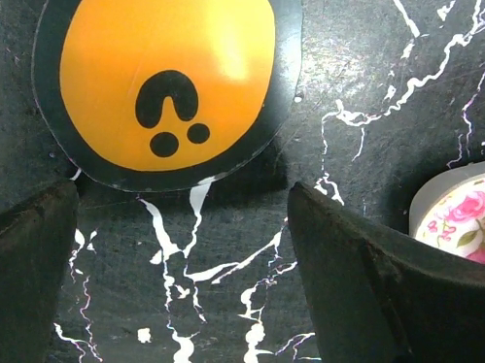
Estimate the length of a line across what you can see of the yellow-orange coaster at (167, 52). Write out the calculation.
True size ≈ 8.2 cm
Opposite edges: (33, 50), (300, 50)
Size in the image = 300 - 33 = 267 px
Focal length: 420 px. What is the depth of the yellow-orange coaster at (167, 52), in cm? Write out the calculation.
Depth = focal length × true size / size in the image = 420 × 8.2 / 267 = 12.9 cm
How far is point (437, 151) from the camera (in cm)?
15.4
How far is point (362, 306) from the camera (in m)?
0.086
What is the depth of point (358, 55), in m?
0.135
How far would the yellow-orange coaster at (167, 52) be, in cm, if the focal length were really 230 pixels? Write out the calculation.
Depth = focal length × true size / size in the image = 230 × 8.2 / 267 = 7.1 cm
